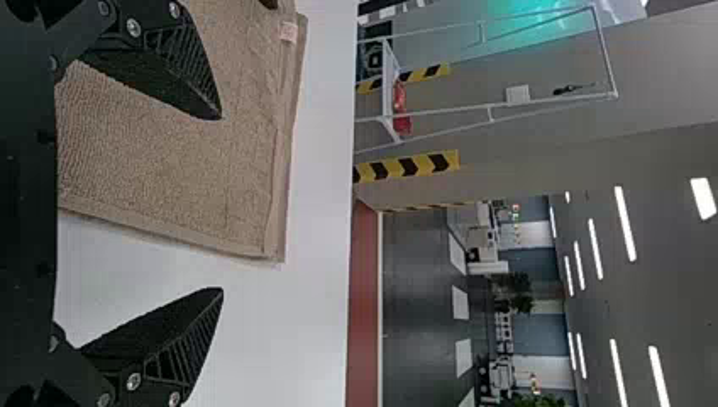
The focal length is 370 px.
| deeper of pixel x=585, y=165 and pixel x=686, y=295 | pixel x=686, y=295 |
| pixel x=408, y=16 camera distance (feet) | 8.4 |
| distance from pixel x=585, y=251 to pixel x=408, y=16 (feet) | 27.2 |
| measured depth of pixel x=507, y=333 (feet) | 43.3 |
| pixel x=112, y=316 depth estimate (feet) | 0.8 |
| measured distance pixel x=686, y=295 to pixel x=112, y=316 (feet) | 16.8 |
| pixel x=276, y=207 vs pixel x=585, y=251 farther | pixel x=585, y=251 |
